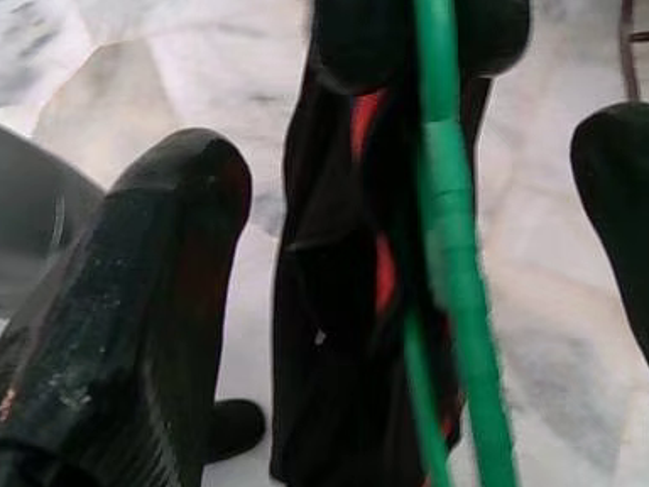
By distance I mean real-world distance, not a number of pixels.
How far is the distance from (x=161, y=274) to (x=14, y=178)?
266 mm

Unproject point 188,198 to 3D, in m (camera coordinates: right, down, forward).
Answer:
(-0.015, -0.005, 0.076)

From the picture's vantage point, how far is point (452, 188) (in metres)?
0.087

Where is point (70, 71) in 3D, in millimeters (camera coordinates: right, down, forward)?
(-369, -250, 986)

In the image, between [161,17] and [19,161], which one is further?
[161,17]

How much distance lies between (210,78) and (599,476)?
28.79 inches

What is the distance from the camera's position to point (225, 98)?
969mm

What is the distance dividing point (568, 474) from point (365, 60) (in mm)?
818

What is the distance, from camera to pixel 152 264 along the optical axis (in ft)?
0.214

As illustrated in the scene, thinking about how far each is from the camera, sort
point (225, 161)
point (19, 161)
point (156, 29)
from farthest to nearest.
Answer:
point (156, 29)
point (19, 161)
point (225, 161)

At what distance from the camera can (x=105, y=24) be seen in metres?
1.036

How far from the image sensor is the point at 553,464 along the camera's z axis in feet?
2.633

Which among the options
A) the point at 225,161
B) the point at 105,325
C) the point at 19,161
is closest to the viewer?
the point at 105,325

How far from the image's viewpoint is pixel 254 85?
984 millimetres

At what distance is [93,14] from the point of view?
1.048 meters

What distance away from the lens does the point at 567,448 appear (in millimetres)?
811

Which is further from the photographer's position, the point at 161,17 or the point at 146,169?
the point at 161,17

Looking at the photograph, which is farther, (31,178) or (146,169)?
(31,178)

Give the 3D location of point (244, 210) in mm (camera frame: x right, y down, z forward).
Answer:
(-11, -5, 98)

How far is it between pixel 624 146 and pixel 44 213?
0.284m

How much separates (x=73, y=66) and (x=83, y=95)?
0.060 metres

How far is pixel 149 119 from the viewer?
3.107 ft

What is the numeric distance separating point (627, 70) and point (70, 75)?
911mm
